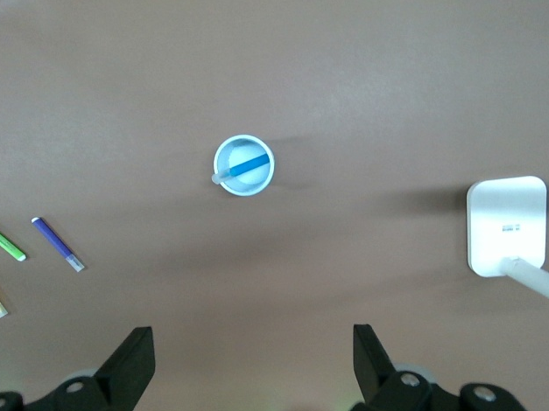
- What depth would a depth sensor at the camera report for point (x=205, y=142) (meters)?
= 0.600
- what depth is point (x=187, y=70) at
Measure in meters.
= 0.580
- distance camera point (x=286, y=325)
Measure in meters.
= 0.650
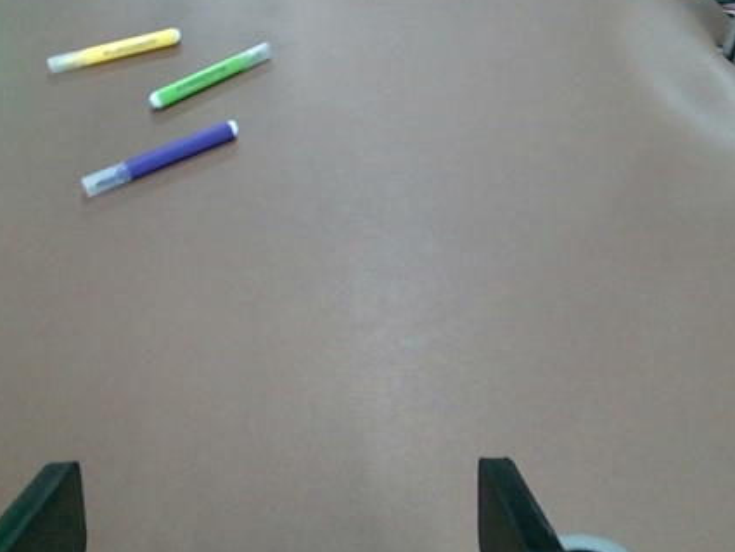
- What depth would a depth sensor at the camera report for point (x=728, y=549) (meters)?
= 0.327
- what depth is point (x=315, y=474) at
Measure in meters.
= 0.348
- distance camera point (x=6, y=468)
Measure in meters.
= 0.347
